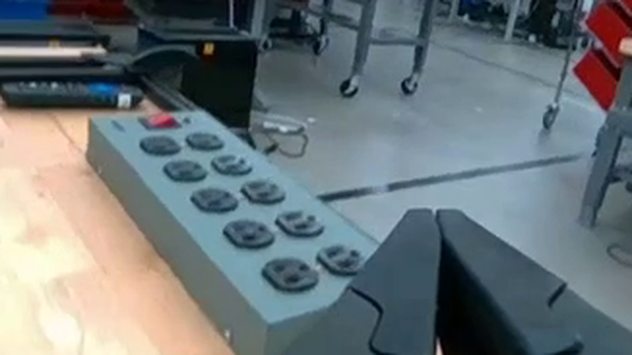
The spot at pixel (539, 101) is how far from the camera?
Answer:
~430.3 cm
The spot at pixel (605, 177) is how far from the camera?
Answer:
~251.1 cm
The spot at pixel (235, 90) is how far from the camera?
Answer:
~256.2 cm
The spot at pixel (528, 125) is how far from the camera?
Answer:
~376.1 cm
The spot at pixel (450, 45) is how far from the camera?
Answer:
~541.8 cm
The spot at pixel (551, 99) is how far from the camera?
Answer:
~438.6 cm
